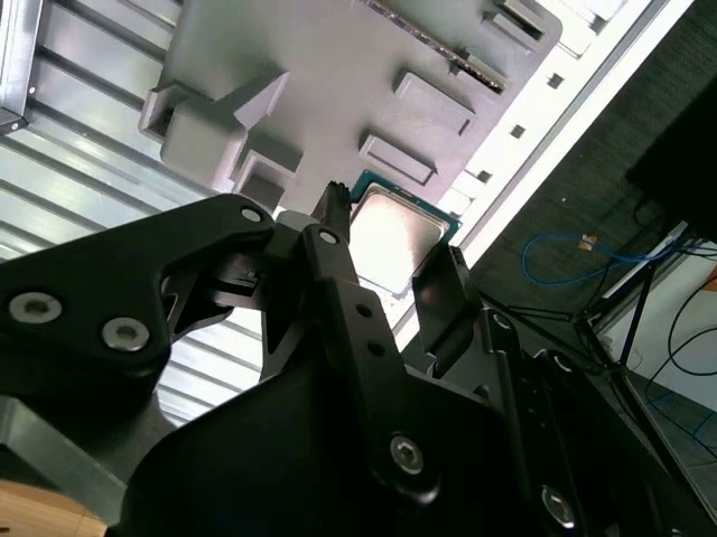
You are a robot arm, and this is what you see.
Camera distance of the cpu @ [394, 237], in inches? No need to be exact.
6 inches.
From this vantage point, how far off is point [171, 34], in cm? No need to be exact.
29 centimetres.
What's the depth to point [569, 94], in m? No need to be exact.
0.31 metres.
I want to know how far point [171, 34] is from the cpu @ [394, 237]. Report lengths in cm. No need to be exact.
25 centimetres.
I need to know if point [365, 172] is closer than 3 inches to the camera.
No.
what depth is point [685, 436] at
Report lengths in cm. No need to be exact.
168 centimetres.
